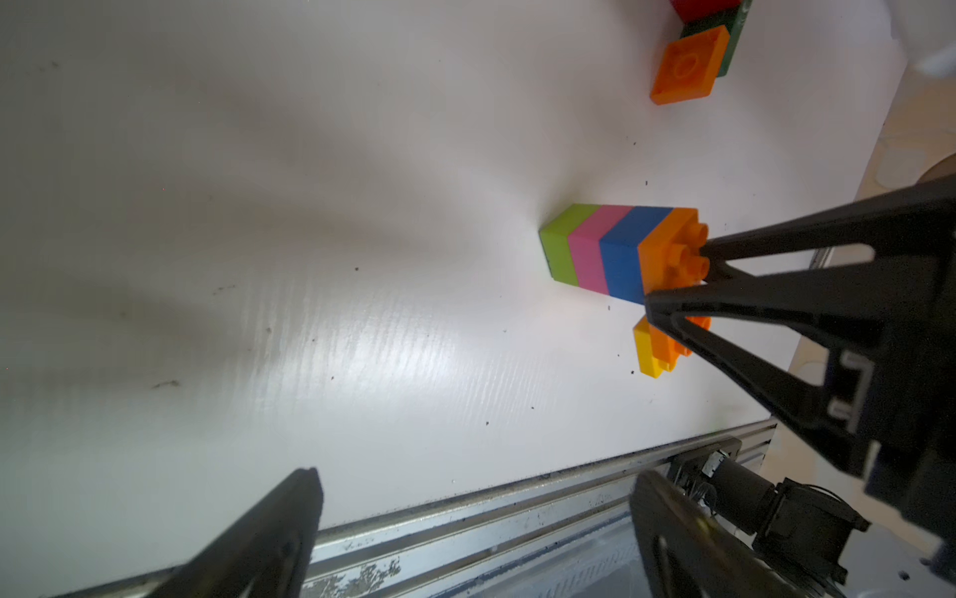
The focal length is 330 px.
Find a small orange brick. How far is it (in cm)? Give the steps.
Pixel: (692, 61)
Edges: (664, 56), (717, 74)
Apparent size = √((717 - 664)² + (74 - 56)²) = 56 px
Physical size ≈ 3.3 cm
Depth = focal length · physical size / apparent size = 330 · 3.3 / 56 = 19.4 cm
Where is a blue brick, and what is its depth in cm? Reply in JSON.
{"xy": [619, 243], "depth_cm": 15.2}
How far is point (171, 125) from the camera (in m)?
0.098
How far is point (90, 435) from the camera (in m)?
0.106
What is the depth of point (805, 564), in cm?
31.5
